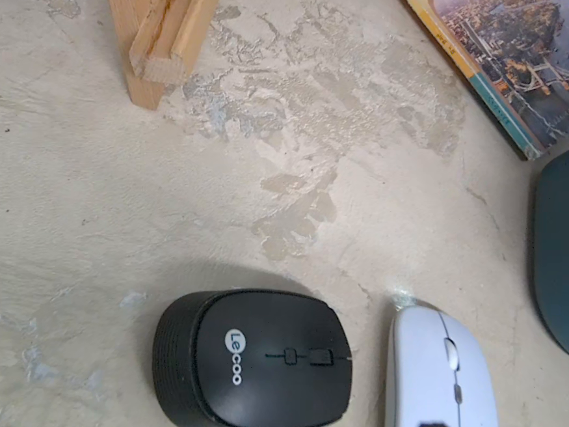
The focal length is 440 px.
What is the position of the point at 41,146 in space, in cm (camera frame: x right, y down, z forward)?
(-12.3, -3.2, 20.2)

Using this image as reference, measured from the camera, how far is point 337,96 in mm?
299

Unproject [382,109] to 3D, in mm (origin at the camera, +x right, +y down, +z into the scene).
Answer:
(63, -68, 313)

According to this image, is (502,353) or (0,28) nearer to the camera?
(0,28)

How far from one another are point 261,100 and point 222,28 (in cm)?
5.4

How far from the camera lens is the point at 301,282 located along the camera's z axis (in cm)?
24.1

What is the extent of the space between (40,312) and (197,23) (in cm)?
14.3

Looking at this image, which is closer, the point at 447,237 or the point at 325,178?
the point at 325,178

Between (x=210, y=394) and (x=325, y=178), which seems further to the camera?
(x=325, y=178)

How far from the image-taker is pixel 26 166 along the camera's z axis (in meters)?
0.195

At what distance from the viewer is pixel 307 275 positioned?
0.243 m

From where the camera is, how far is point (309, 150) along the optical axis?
27.4 cm

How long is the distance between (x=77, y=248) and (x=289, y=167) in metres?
0.127

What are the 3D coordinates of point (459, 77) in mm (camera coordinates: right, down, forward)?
(130, -99, 361)

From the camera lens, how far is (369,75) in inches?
12.59

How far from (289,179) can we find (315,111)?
0.054 metres

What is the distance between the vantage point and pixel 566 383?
0.967ft

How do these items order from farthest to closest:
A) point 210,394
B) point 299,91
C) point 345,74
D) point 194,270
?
point 345,74 → point 299,91 → point 194,270 → point 210,394

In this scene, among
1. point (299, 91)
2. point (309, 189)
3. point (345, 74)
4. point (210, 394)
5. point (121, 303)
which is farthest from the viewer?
point (345, 74)

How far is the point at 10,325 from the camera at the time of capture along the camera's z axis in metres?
0.171

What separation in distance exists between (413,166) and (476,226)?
5.4cm

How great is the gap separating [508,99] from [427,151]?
84mm

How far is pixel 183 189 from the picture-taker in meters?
0.228
